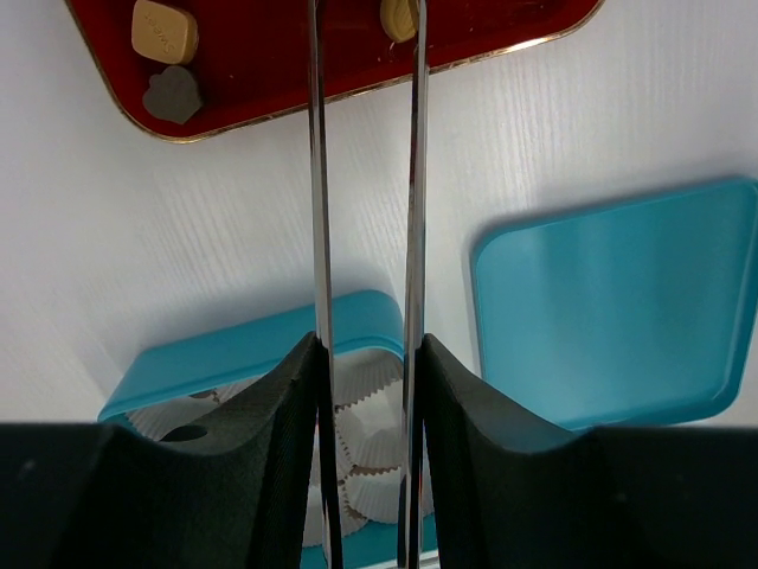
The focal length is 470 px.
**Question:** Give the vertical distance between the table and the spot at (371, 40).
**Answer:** 0.0 inches

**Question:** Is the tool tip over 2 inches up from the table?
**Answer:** Yes

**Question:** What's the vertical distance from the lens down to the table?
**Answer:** 10.2 inches

